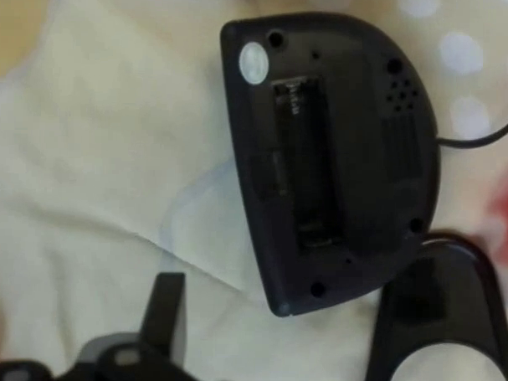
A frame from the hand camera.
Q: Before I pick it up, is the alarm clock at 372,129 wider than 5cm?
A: yes
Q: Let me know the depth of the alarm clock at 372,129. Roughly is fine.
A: 8in
